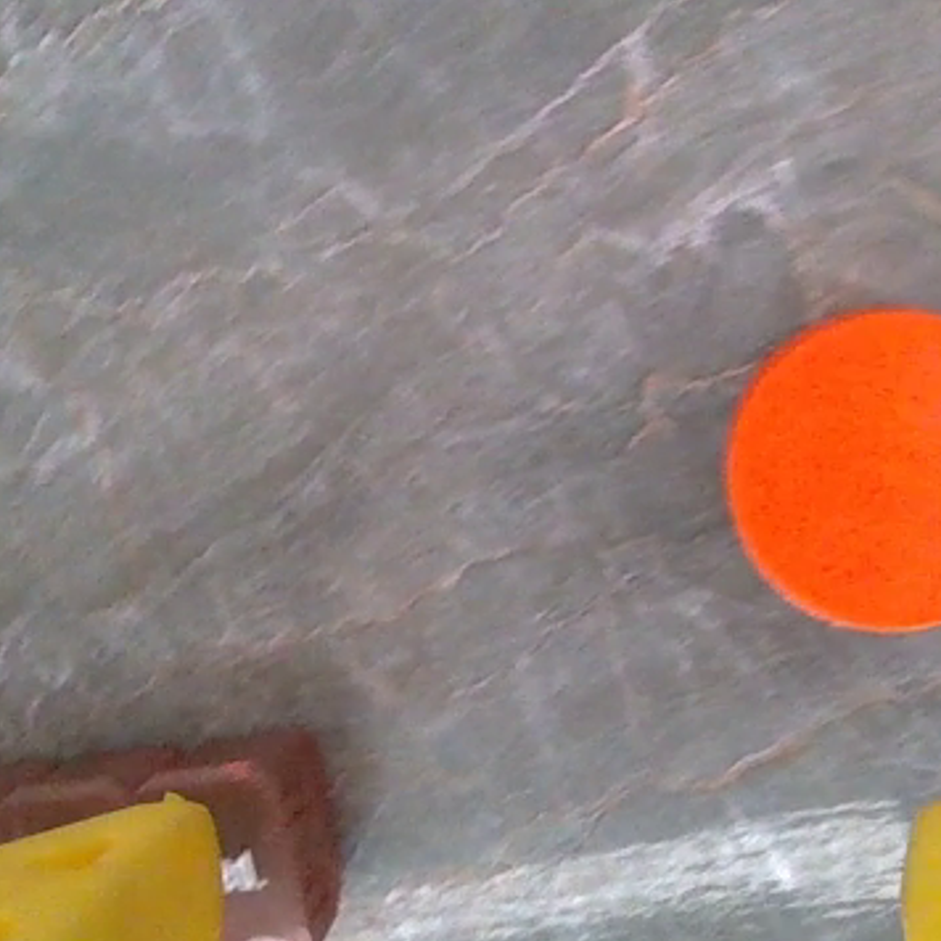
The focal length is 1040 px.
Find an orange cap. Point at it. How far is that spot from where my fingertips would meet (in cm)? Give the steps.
Where the fingertips would meet: at (561, 853), depth: about 9.3 cm
Orange cap: at (897, 445), depth: about 16.0 cm
Forward = object depth - fingertip depth = 16.0 - 9.3 = 6.7 cm
Right of the fingertips: about 5.2 cm
Down from the fingertips: about -3.8 cm
Total distance = sqrt(forward^2 + right^2 + down^2) = sqrt(6.7^2 + 5.2^2 + (-3.8)^2) = 9.3 cm
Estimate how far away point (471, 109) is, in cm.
17.9
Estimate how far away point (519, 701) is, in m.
0.20
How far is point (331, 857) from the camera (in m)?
0.20
